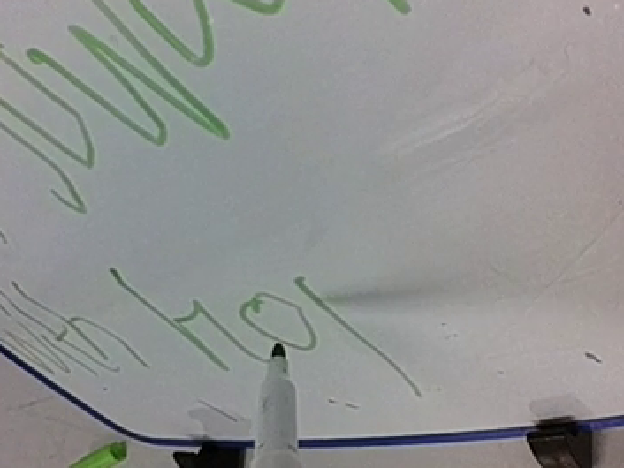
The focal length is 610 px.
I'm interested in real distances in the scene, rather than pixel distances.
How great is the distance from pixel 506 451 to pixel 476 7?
0.17 meters

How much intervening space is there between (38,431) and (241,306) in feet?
0.99

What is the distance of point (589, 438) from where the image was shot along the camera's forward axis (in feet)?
0.58

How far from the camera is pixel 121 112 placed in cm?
11.5

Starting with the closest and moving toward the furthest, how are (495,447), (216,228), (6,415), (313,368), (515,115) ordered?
(515,115), (216,228), (313,368), (495,447), (6,415)

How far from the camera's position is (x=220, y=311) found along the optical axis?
16.5cm

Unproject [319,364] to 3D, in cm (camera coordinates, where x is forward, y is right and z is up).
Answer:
(17.6, 0.2, -3.8)

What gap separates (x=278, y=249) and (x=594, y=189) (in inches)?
2.75

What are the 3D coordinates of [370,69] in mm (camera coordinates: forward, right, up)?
(96, 10, 27)

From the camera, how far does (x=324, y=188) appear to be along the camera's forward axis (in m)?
0.12

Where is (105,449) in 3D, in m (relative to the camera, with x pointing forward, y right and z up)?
(0.318, -0.117, -0.123)

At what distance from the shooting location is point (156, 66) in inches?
4.11

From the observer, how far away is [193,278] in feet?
0.51

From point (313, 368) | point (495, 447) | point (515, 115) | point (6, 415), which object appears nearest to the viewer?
point (515, 115)

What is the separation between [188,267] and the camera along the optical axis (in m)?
0.15

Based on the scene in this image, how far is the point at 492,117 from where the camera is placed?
0.322 feet

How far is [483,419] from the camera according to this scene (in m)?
0.18

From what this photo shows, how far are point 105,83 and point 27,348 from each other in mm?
158

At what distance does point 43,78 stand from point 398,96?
0.07 metres

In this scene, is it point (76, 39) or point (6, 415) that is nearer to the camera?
point (76, 39)

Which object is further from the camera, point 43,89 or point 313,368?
point 313,368

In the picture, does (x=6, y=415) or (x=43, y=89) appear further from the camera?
(x=6, y=415)
